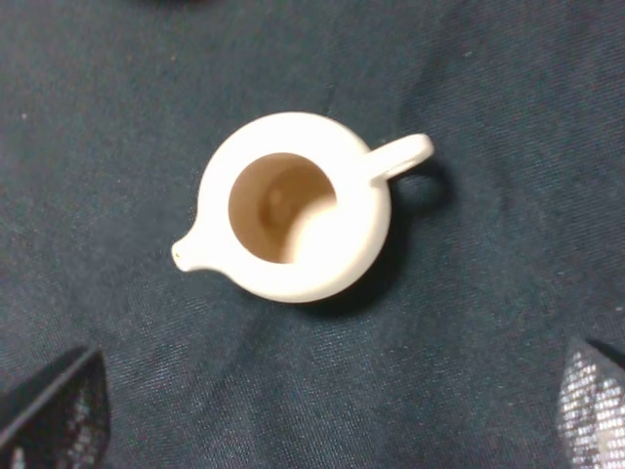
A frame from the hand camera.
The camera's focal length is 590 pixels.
The camera is separated from the spot at x=183, y=150 by 313 millimeters.
The distance from the camera to the teapot seen at x=293, y=209 comes out to 304 millimeters.
The actual distance between the teapot seen at x=293, y=209 and the spot at x=196, y=174 is close to 55 millimeters.
The range from the camera to the spot at x=528, y=329 is 292 millimeters.
The camera sees the spot at x=392, y=133 at a depth of 297 millimeters.
The distance from the camera to the spot at x=184, y=397 comes out to 317 millimeters.
